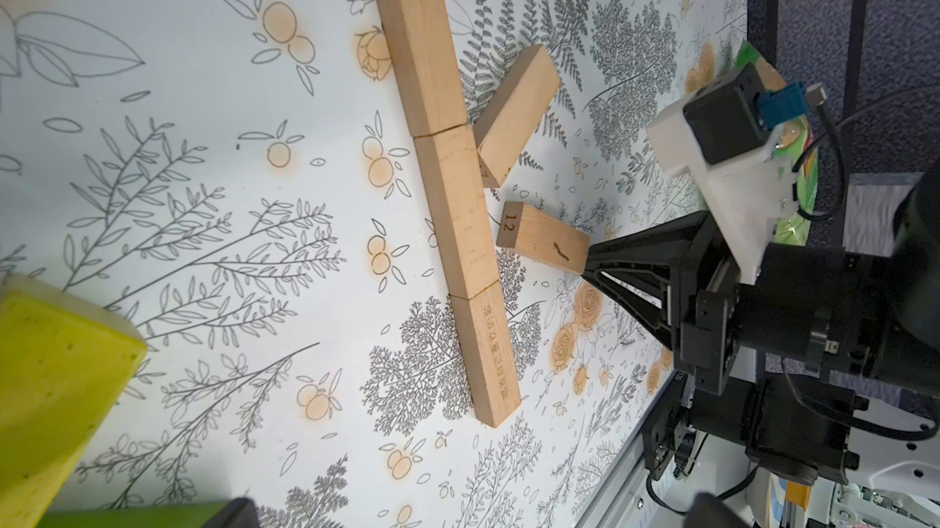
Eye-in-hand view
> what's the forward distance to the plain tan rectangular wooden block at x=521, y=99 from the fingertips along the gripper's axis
approximately 176 millimetres
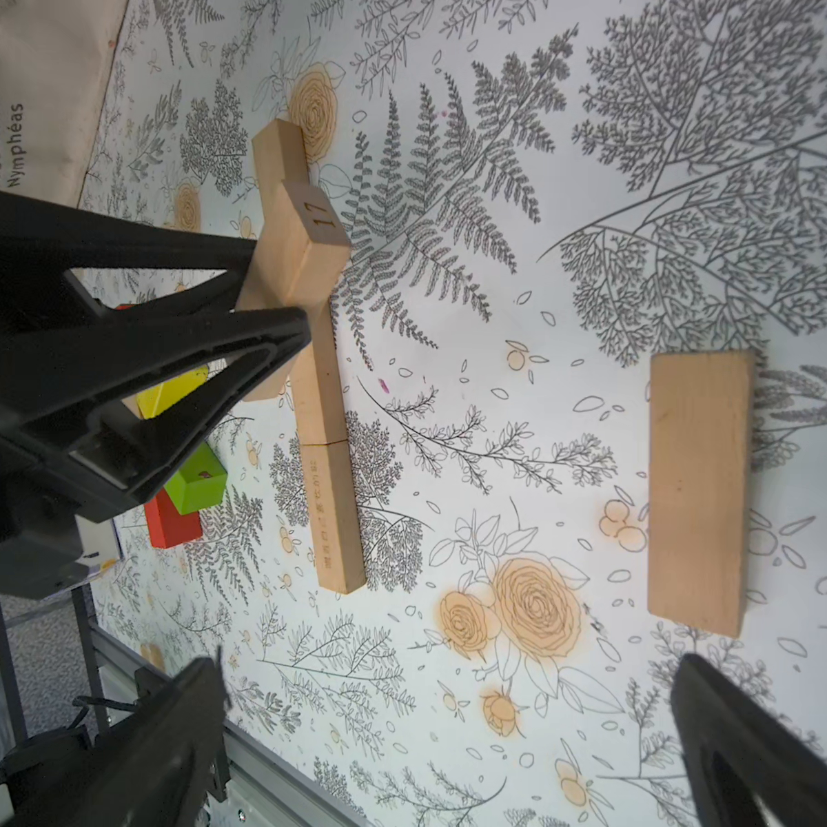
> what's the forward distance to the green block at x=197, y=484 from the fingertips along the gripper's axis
approximately 208 millimetres
